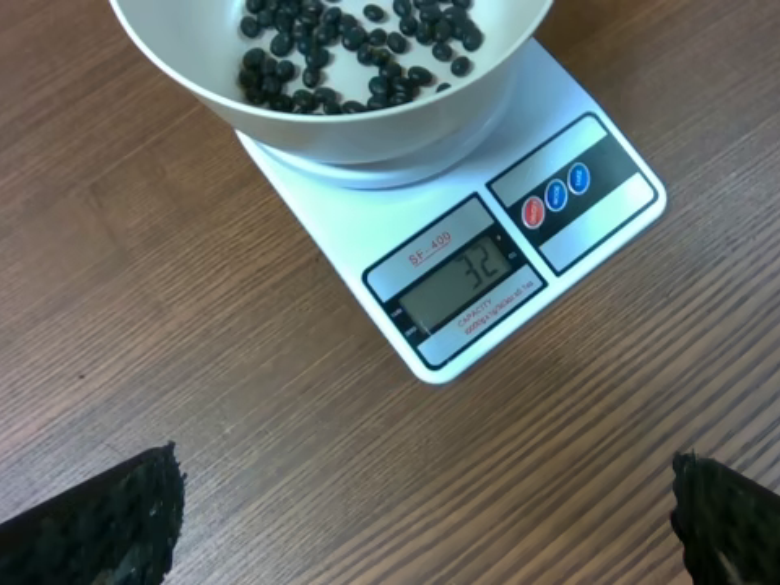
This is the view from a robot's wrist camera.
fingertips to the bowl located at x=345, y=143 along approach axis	118mm
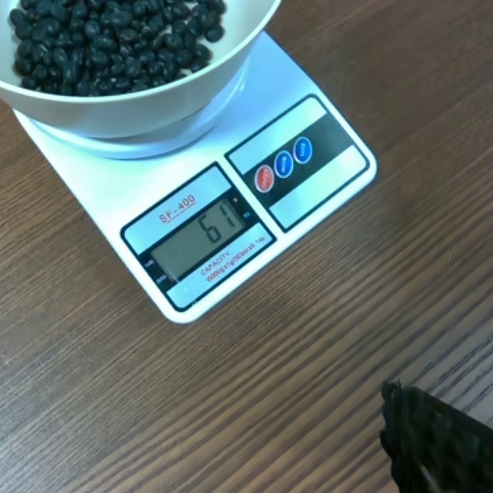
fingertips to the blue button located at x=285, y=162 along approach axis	177mm
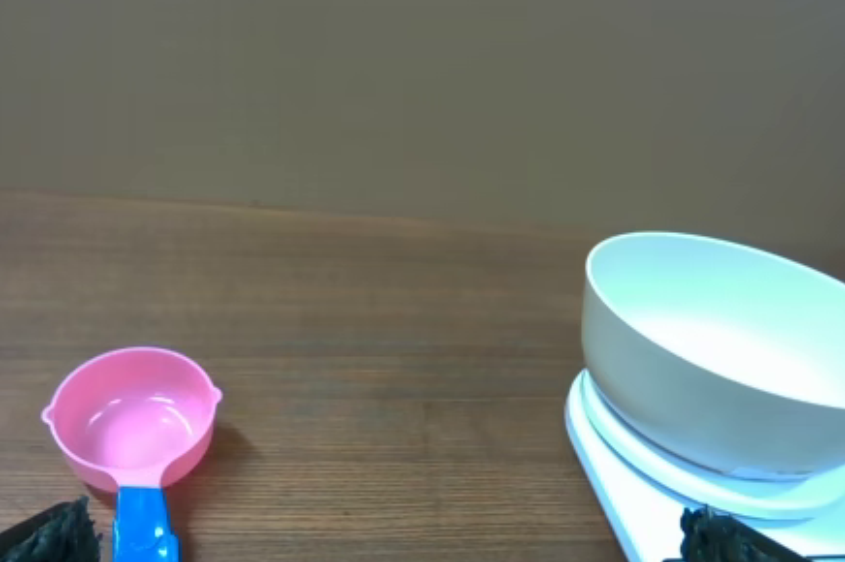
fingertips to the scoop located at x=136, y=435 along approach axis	190mm
